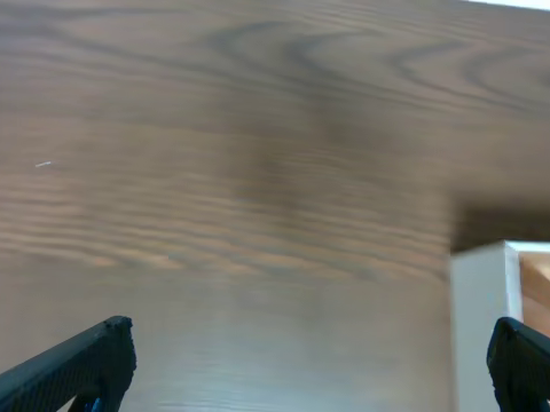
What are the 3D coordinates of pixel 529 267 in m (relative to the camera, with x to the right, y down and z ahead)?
(0.215, 0.052, 0.295)

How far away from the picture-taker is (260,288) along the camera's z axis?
354 mm

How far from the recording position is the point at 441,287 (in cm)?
35.7

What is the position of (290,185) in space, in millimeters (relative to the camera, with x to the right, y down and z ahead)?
(16, -20, 381)

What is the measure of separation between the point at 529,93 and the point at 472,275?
0.853 ft

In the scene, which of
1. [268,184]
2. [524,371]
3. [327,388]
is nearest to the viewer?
[524,371]

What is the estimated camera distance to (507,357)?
3.25 inches

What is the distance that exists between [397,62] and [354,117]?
0.092 m

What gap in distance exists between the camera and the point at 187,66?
415mm

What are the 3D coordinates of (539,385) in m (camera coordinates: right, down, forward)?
(0.054, 0.037, 0.071)

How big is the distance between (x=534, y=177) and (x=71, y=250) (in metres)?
0.484

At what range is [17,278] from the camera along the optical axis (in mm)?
353

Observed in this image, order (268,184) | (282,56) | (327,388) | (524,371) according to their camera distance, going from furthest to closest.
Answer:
(282,56), (268,184), (327,388), (524,371)

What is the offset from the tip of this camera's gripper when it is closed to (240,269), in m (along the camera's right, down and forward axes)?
(-0.040, 0.027, 0.263)

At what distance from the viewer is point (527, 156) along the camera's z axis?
1.303 feet

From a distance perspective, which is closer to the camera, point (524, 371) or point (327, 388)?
point (524, 371)

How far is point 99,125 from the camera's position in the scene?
394 millimetres

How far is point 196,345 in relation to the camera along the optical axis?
0.340 meters

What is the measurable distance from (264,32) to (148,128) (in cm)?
17.2

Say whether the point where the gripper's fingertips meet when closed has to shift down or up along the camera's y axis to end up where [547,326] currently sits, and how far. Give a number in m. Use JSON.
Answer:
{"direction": "down", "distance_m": 0.058}

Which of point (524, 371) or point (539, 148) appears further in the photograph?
point (539, 148)

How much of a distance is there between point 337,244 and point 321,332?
8.5 cm

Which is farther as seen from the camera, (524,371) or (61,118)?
(61,118)

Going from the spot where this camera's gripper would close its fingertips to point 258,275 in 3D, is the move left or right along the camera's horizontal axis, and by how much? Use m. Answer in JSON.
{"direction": "left", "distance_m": 0.022}

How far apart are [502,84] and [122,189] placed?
0.442 metres

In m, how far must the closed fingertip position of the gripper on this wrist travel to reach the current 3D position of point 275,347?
0.263

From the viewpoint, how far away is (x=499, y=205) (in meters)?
0.381
